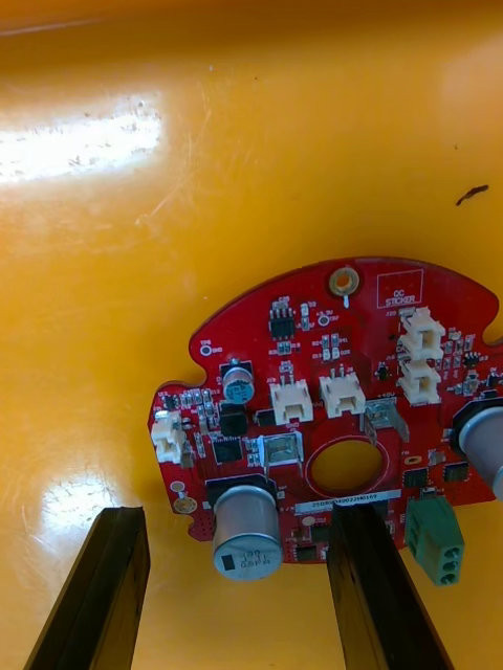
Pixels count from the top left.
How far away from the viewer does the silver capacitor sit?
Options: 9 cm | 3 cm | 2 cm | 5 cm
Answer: 9 cm
